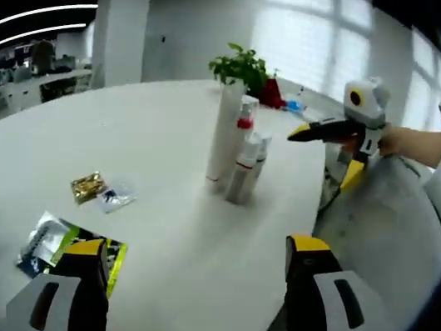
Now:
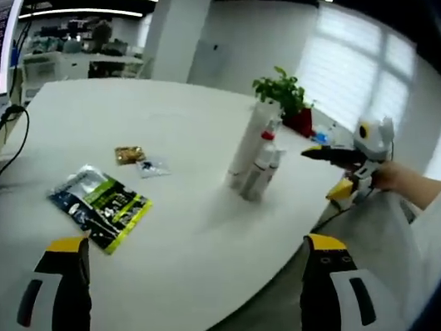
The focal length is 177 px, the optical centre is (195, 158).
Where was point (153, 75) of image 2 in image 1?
[106, 82]
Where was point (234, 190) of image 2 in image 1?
[217, 196]
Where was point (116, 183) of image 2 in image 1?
[80, 231]
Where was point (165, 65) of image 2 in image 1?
[115, 69]
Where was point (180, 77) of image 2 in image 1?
[133, 77]
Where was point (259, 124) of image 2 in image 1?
[232, 113]
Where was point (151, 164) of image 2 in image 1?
[113, 193]
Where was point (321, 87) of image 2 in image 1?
[280, 55]
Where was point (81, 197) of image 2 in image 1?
[47, 259]
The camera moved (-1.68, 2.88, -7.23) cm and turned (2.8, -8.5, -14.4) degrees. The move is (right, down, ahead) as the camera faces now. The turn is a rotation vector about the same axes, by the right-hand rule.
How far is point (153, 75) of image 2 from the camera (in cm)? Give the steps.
Same point in image 1: (106, 82)
Lens distortion: too large to triangulate
Estimated depth ≈ 271.7 cm
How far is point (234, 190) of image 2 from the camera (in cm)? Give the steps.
Same point in image 1: (217, 196)
Lens distortion: small
Corrected for the turn = (217, 196) rotated by (-2.8, 8.5, 14.4) degrees = (233, 214)
Shift in y = 214 - 190 = 24 px
Pixels from centre = 214 - 158 = 56 px
Depth = (focal length * move down - pixels from centre * move ahead) / shift = (177 * 2.88 - 56 * (-7.23)) / 24 = (509.76 - (-404.88)) / 24 = 914.64 / 24 = 38.1 cm
